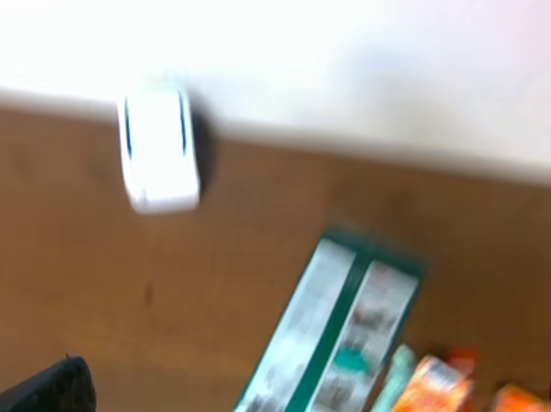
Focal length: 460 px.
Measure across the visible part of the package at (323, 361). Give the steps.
Actual span ≈ 12.5 cm
Edge pixels: (273, 336), (371, 385)
Apparent span = √((371 - 273)² + (385 - 336)²) = 110 px
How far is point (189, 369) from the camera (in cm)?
51.2
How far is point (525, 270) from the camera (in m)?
0.60
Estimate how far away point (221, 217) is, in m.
0.61
